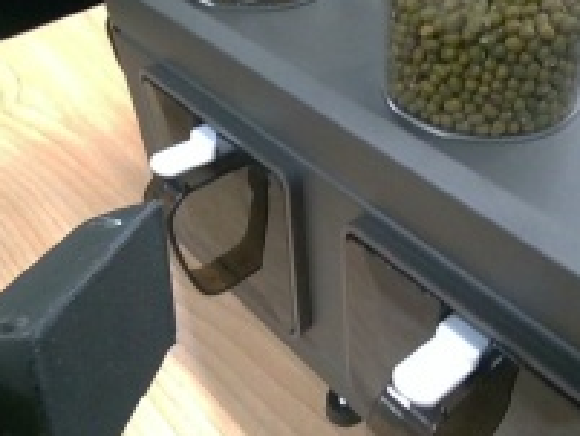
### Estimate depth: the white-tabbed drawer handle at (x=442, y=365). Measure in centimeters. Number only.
13.7

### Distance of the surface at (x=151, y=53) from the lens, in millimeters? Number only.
232

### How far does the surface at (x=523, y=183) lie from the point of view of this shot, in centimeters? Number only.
16.6

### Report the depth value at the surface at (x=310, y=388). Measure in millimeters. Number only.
269

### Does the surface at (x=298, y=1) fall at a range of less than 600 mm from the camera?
yes

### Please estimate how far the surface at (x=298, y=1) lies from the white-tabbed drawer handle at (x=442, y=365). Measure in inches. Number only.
6.5

